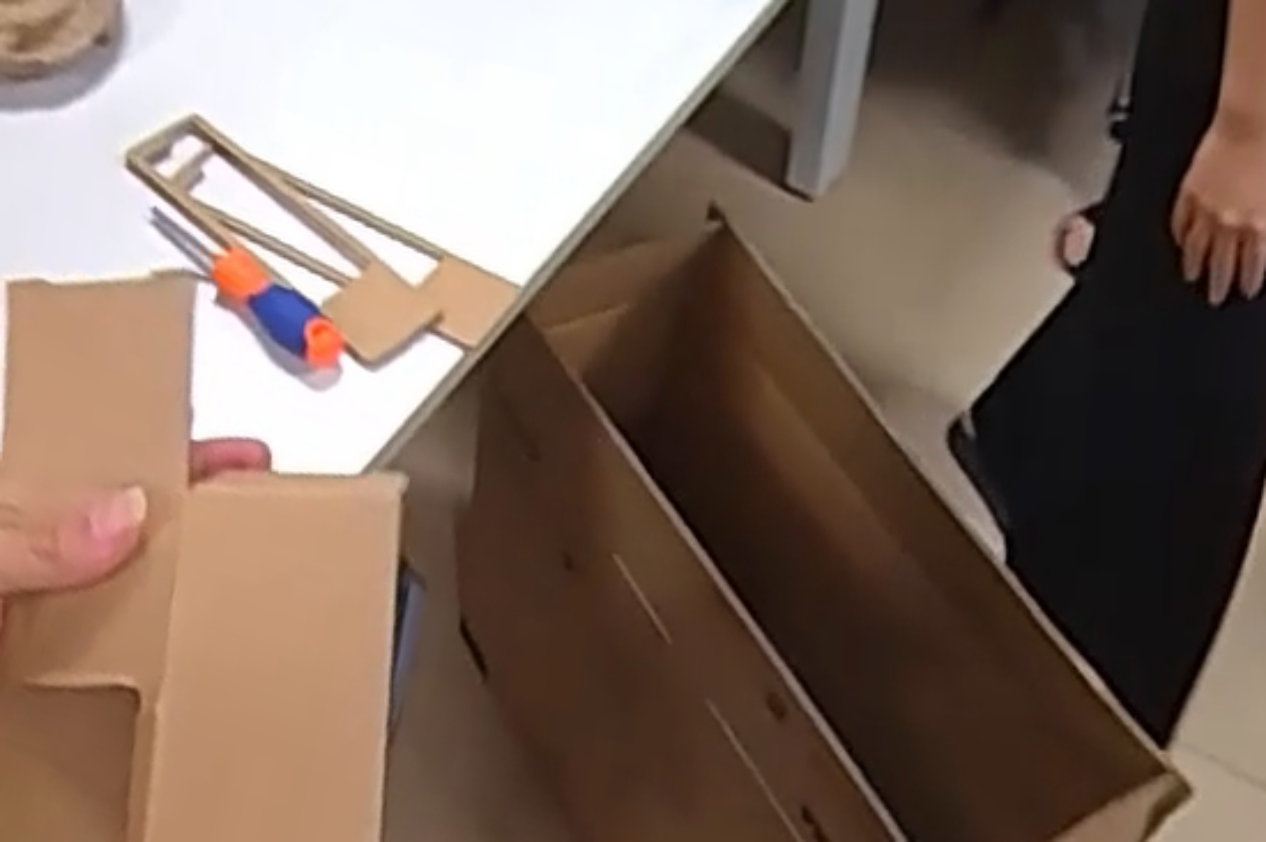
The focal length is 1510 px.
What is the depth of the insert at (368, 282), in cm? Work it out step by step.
Opposite edges: (124, 158), (479, 345)
True size ≈ 27.1 cm
Size in pixels = √((479 − 124)² + (345 − 158)²) = 401 px
Depth = focal length × true size ÷ size in pixels = 1510 × 27.1 ÷ 401 = 102.0 cm
